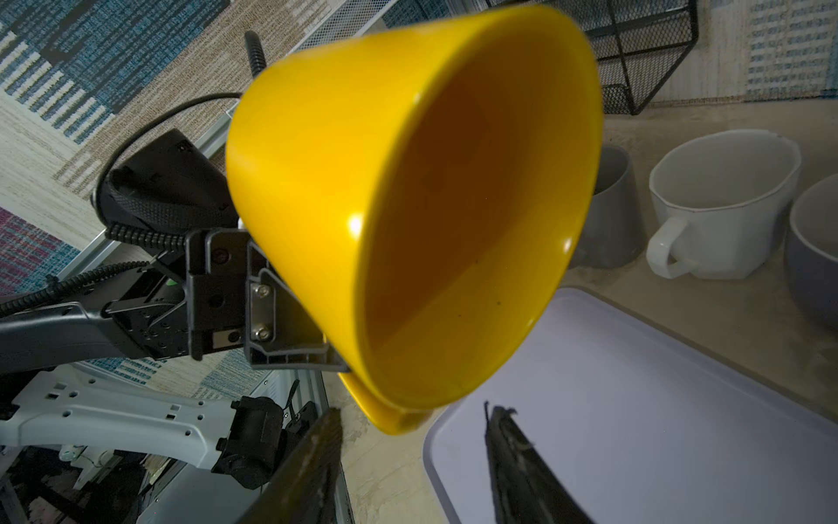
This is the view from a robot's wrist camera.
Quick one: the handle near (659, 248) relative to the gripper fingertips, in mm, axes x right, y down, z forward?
(200, -58, 145)
